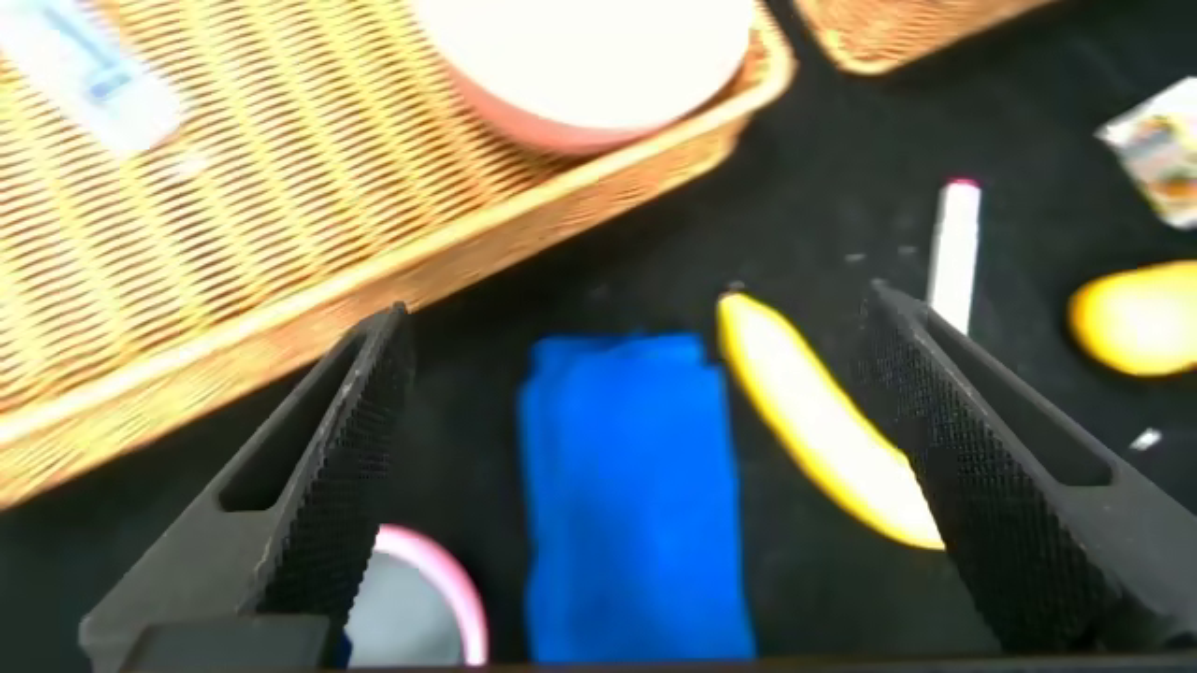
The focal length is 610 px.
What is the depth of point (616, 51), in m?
0.262
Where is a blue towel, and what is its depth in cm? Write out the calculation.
Pixel: (631, 490)
Edge pixels: (529, 502), (738, 493)
Size in the image = √((738 - 529)² + (502 - 493)²) = 209 px
True size ≈ 9.4 cm
Distance from the camera = focal length · true size / size in the image = 610 · 9.4 / 209 = 27.4 cm
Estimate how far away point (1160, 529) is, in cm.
6.8
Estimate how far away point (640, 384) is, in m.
0.260
